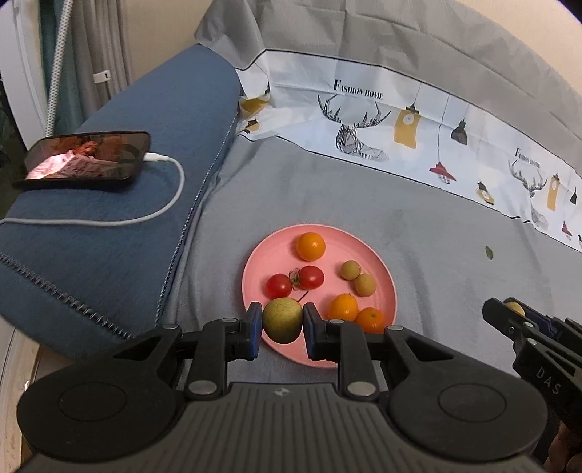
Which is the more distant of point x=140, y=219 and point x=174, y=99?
point x=174, y=99

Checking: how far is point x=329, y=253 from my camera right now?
about 0.379 m

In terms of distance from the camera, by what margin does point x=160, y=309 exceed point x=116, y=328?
about 0.084 m

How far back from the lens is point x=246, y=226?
about 0.383 m

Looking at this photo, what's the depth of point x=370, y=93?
about 0.557 m

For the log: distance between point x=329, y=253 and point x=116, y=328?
about 0.286 m

